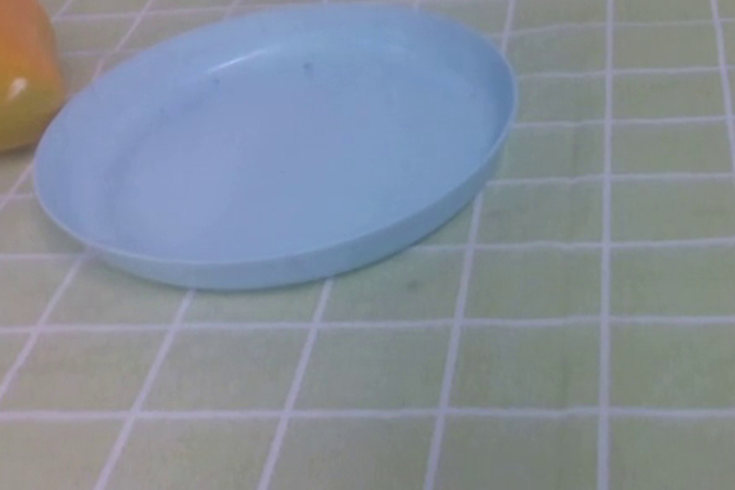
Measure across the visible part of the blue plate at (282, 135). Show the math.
True span ≈ 19.1 cm
Edge pixels: (39, 199), (516, 97)
Apparent span = √((516 − 39)² + (199 − 97)²) = 488 px
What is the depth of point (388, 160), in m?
0.422
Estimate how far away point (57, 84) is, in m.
0.453
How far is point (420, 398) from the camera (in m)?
0.320
